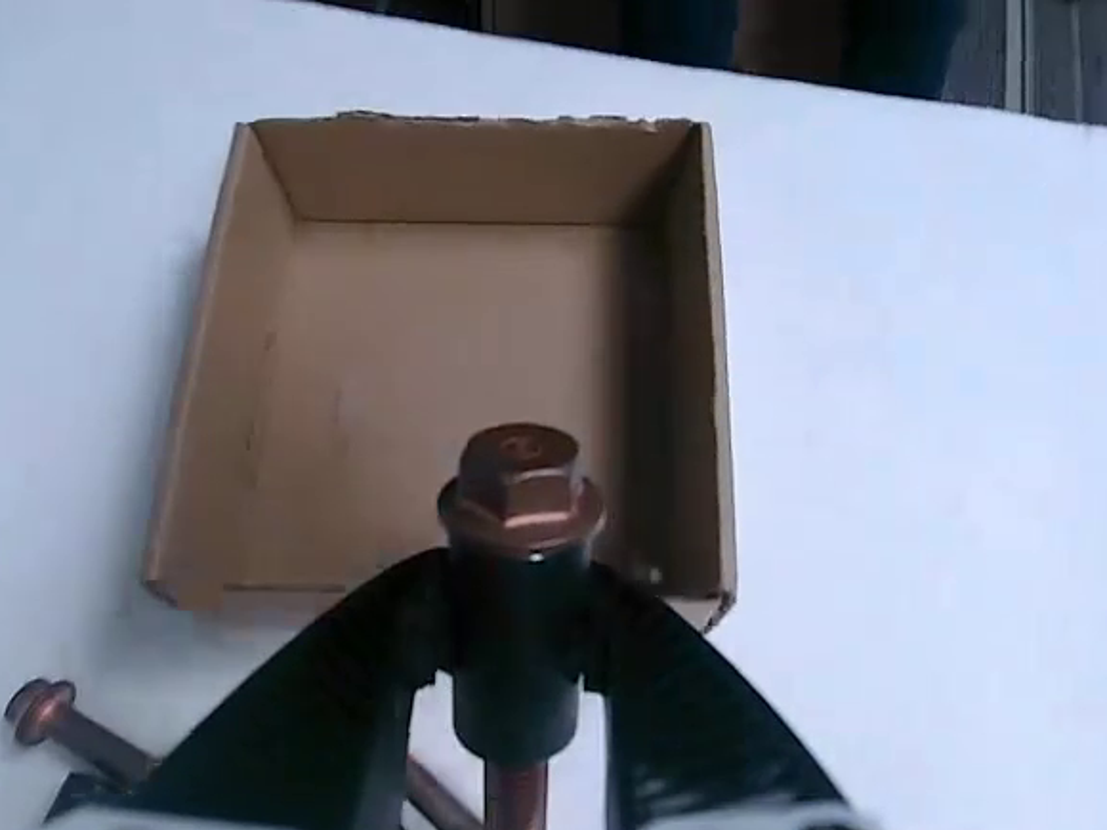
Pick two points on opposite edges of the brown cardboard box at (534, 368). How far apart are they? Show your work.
Actual size ~ 15.1 cm
Opposite edges: (186, 357), (724, 374)
Size in pixels = sqrt((724 - 186)**2 + (374 - 357)**2) = 538 px
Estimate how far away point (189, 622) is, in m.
0.264
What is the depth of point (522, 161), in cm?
29.5
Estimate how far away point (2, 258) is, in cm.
32.0
